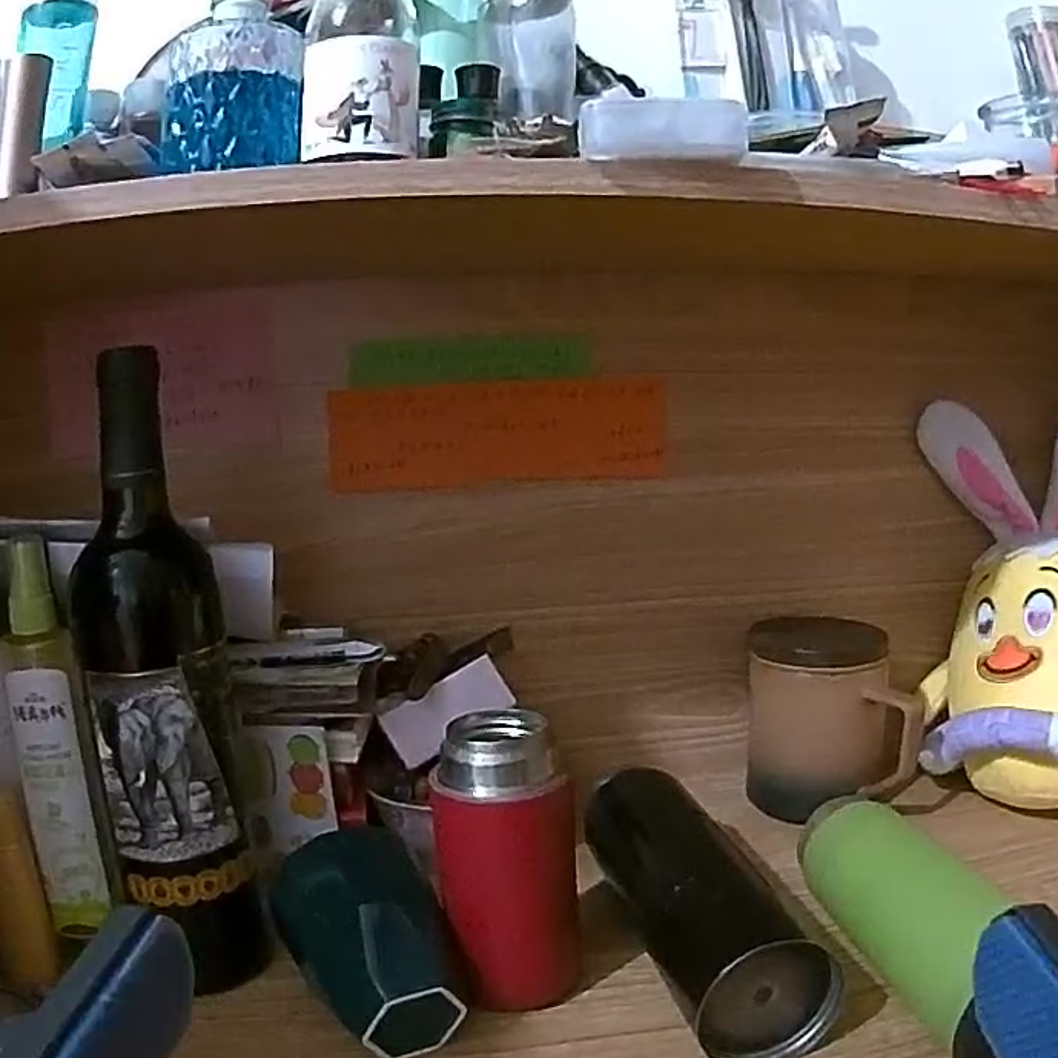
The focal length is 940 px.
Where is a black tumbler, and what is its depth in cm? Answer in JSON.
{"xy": [759, 994], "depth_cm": 35.2}
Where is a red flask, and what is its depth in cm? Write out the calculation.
Pixel: (504, 806)
Edges: (438, 867), (574, 853)
Size in pixels = sqrt((574 - 438)^2 + (867 - 853)^2) = 137 px
Actual size ≈ 5.7 cm
Depth = focal length * actual size / size in pixels = 940 * 5.7 / 137 = 39.1 cm
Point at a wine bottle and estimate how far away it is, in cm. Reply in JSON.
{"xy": [145, 591], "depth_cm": 36.4}
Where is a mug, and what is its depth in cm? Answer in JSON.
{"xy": [819, 674], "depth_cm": 54.1}
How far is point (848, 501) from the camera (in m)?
0.616
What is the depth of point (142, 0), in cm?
45.9
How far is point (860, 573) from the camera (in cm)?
63.0
